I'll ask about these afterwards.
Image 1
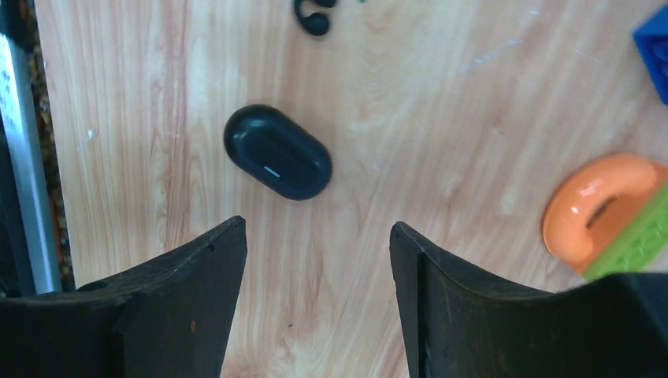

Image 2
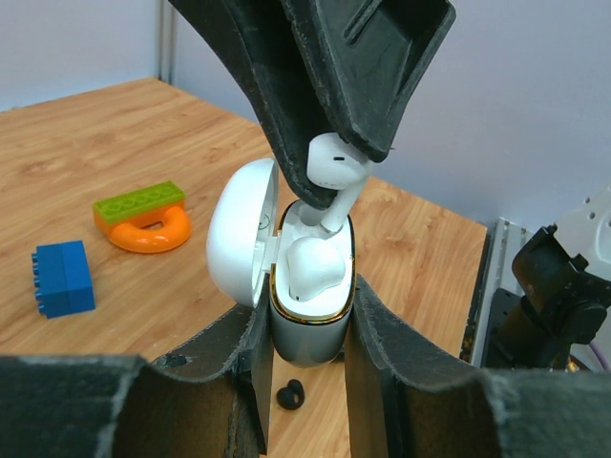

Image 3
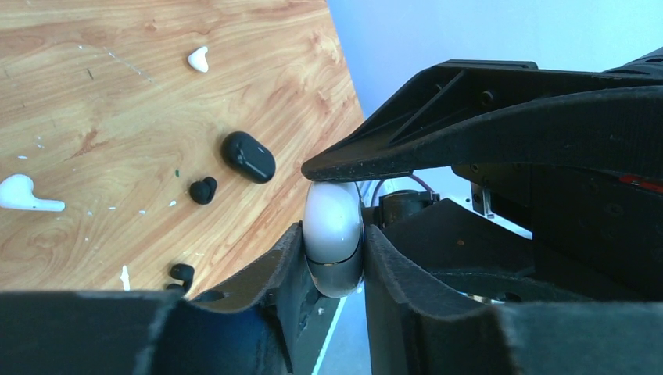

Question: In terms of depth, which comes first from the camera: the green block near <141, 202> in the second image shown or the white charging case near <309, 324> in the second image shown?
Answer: white charging case

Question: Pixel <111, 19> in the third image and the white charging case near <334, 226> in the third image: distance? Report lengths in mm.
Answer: 239

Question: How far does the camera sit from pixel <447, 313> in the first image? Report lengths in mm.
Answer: 73

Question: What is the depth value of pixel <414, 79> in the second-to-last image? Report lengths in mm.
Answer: 123

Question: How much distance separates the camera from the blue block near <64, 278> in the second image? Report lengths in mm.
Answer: 362

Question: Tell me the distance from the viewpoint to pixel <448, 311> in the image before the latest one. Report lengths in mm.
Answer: 489

